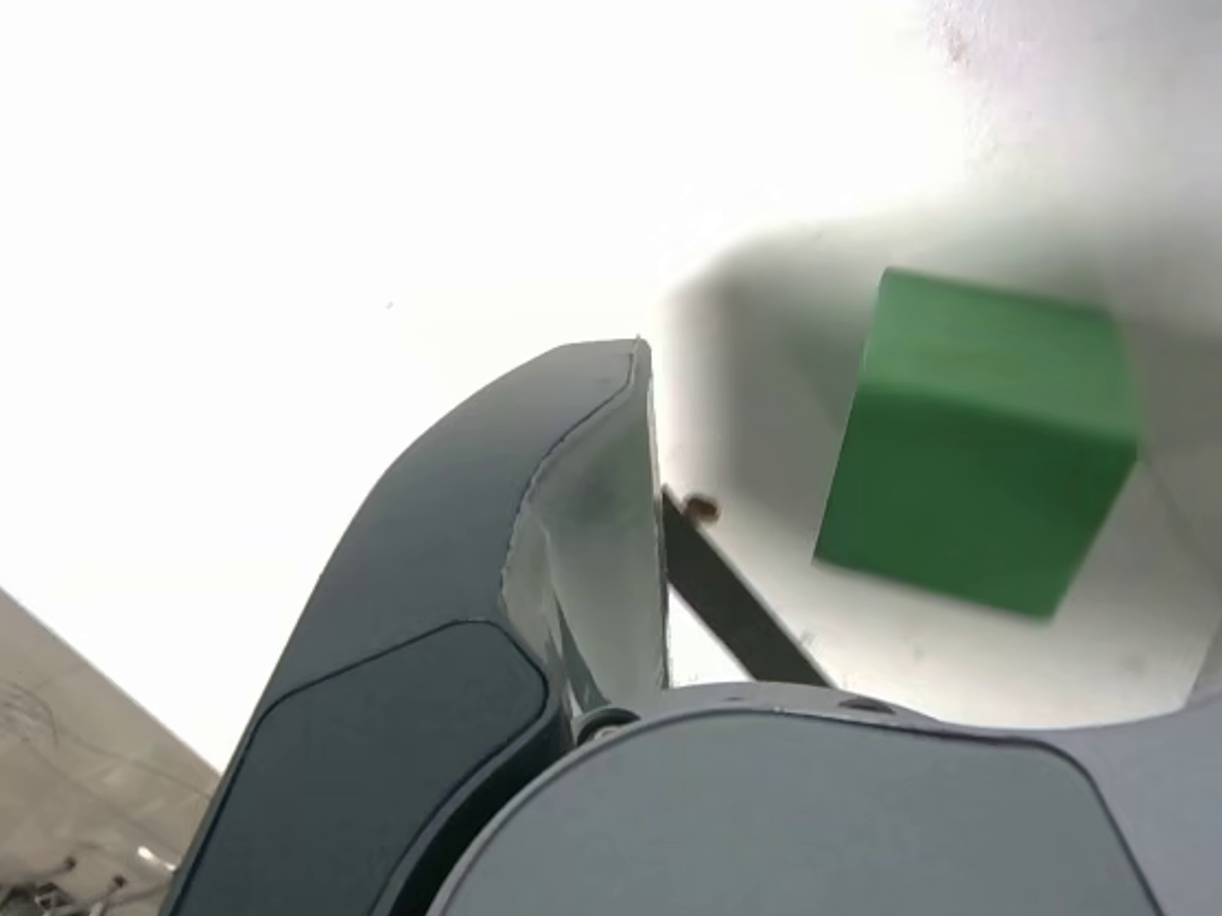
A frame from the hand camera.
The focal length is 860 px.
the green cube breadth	0.04 meters
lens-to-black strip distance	0.21 meters
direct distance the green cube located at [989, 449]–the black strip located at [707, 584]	0.10 meters
